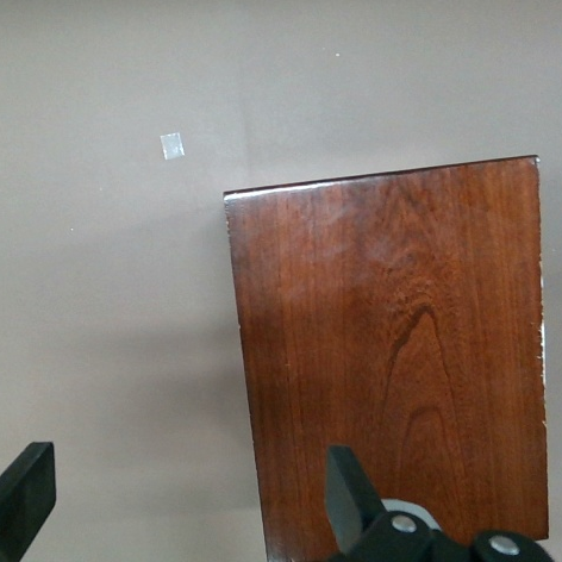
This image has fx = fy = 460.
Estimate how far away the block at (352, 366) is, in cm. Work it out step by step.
Physical size ≈ 25.2 cm
Edge pixels: (247, 378), (541, 346)
Size in pixels = √((541 − 247)² + (378 − 346)²) = 296 px
Distance = focal length × physical size / size in pixels = 460 × 25.2 / 296 = 39.2 cm
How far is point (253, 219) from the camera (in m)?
0.38
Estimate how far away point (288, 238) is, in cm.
37.9
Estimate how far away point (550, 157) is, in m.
0.57
